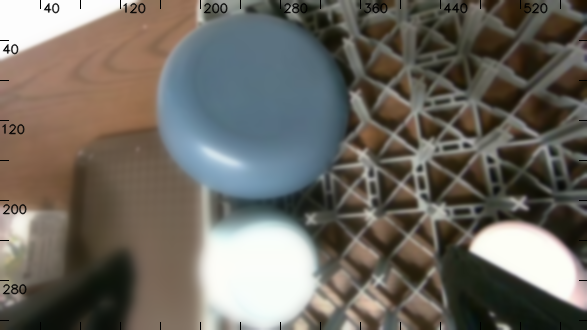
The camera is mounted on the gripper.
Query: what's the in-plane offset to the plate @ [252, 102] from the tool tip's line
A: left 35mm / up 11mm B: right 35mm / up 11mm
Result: A
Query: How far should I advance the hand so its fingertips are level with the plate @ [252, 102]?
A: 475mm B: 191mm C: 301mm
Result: B
